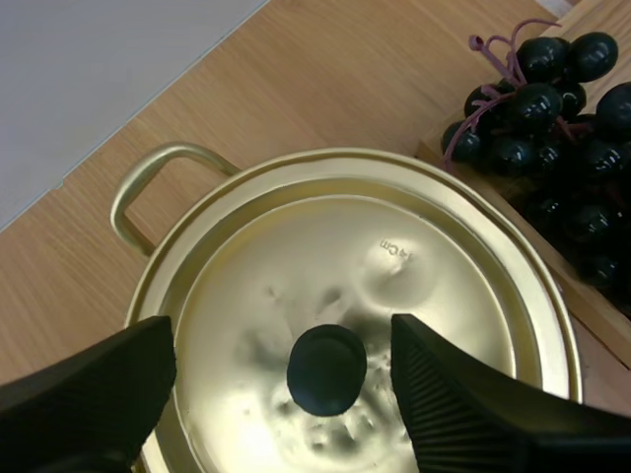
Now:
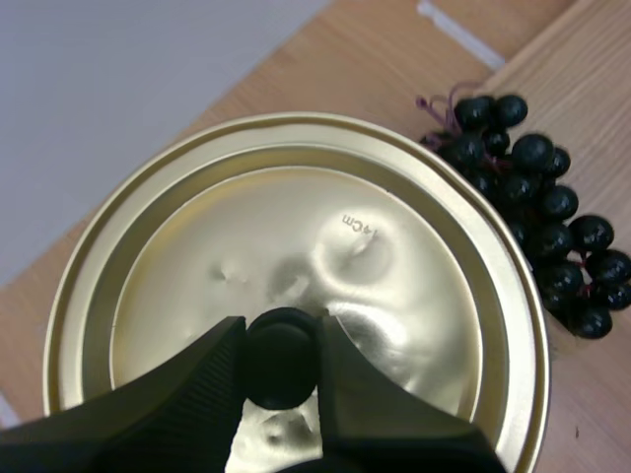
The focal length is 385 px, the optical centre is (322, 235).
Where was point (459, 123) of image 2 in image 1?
[524, 72]
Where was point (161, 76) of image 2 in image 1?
[143, 22]
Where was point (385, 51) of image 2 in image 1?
out of view
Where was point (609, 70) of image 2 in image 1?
out of view
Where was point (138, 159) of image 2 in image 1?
[114, 121]
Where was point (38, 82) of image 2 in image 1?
out of view
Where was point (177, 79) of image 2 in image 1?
[163, 25]
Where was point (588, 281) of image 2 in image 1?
out of view
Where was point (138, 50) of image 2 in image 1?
out of view
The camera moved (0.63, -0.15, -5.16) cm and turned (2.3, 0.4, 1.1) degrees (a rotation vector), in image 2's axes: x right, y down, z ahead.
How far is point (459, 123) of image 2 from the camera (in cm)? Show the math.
Match in image 1: (524, 72)
Lens distortion: small
Corrected for the turn = (524, 72) rotated by (-2.3, -0.4, -1.1) degrees = (514, 87)
Disparity in x = 514 - 459 = 55 px
Pixels from centre = 514 - 322 = 192 px
Depth = (focal length · move right - pixels from centre · move ahead) / disparity = (385 · 0.63 - 192 · (-5.16)) / 55 = (242.55 - (-990.72)) / 55 = 1233.27 / 55 = 22.4 cm
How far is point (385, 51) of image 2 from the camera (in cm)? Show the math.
Match in image 1: out of view, so can't triangulate
Estimated depth ≈ 30.2 cm
